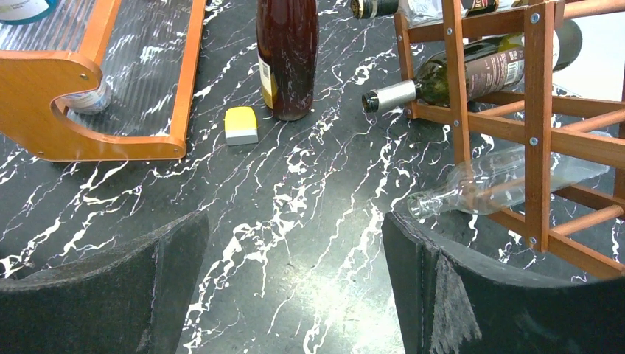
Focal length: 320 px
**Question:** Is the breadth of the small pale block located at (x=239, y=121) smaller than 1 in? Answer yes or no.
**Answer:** no

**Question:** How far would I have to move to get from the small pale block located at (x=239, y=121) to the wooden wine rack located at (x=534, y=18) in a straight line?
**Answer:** ~34.0 cm

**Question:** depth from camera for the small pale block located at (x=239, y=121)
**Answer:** ~44.1 cm

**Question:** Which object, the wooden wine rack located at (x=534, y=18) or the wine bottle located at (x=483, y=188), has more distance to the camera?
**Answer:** the wine bottle

